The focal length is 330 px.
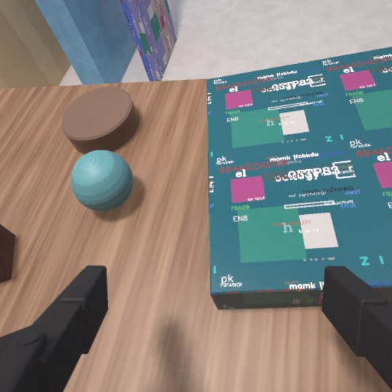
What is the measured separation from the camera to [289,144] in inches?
7.61

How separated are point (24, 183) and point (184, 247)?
14.6cm

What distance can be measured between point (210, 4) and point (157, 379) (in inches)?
83.27

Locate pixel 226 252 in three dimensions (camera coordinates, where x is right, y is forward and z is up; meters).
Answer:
(0.015, 0.164, -0.028)

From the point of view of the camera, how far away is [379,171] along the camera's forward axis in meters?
0.172

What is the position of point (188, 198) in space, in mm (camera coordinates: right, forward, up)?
(-5, 219, -2)

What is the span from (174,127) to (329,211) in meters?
0.138

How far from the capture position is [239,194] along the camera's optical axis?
18.1cm

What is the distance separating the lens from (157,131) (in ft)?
0.854

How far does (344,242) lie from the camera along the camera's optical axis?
0.156m

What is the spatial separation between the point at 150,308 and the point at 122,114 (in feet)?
0.468

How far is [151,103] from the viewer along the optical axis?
0.281 m

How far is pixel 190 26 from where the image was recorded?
182.9cm

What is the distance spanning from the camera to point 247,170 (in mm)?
189

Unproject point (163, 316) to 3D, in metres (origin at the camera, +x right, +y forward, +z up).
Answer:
(-0.017, 0.180, -0.065)

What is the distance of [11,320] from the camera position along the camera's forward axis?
7.68 inches

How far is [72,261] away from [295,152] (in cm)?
15.1
